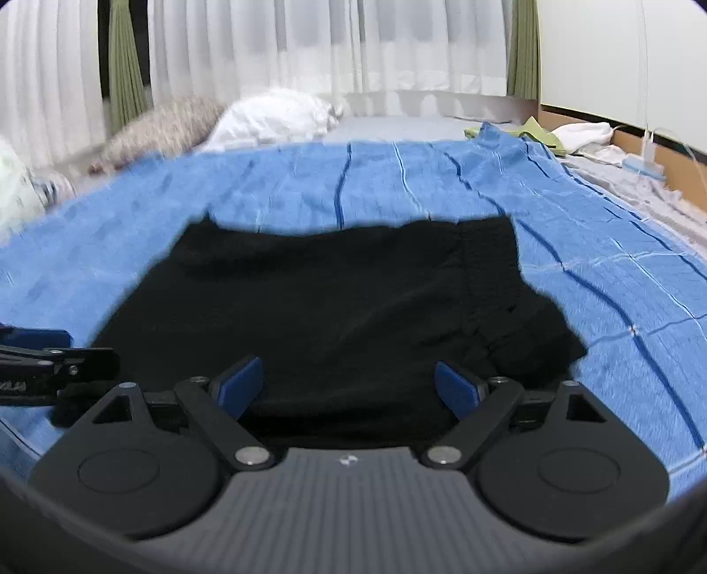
From the camera's viewpoint, the closer of the point at column 399, row 45 and the point at column 118, row 226 is the point at column 118, row 226.
Of the point at column 542, row 187 and the point at column 195, row 467, the more distant from the viewpoint is the point at column 542, row 187.
The z-distance from the camera to the point at column 108, row 154 is 39.6 inches.
The point at column 566, row 308 lies at roughly 8.3 inches from the camera.
The estimated depth of the point at column 529, row 86 from the camera is 51.0 inches.
The distance separating the point at column 542, row 187 and the point at column 566, row 308 is roughly 13.7 inches.
